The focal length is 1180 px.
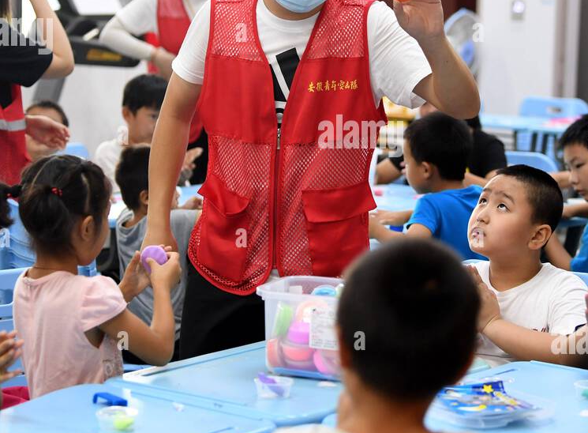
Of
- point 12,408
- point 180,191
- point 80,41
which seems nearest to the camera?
point 12,408

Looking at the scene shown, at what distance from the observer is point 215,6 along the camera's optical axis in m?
2.48

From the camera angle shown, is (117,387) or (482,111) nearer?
(117,387)

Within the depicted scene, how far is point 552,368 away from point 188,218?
1.47 meters

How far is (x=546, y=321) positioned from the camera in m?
2.54

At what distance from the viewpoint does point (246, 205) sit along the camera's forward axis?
2.42 metres

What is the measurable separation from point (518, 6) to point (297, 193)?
5.69m

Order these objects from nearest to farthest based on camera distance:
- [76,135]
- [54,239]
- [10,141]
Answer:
[54,239] < [10,141] < [76,135]

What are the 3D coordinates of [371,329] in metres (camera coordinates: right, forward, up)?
(0.09, 1.33, -0.13)

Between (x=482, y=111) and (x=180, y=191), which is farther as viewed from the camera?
(x=482, y=111)

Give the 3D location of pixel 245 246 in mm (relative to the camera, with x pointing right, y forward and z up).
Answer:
(-101, 2449, -61)

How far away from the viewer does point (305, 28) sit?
2.43 meters

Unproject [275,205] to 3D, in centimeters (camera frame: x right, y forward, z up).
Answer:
(-4, 242, 2)

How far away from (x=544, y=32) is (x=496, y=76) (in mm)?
449

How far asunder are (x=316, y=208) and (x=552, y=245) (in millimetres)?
1371

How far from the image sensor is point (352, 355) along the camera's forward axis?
4.44 feet

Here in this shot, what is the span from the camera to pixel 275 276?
2450mm

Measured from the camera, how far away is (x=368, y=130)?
8.00 ft

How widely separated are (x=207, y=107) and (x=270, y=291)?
18.6 inches

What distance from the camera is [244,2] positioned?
246 cm

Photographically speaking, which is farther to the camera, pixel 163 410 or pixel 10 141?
pixel 10 141

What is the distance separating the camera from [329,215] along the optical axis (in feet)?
7.91

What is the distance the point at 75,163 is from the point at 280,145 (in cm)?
42
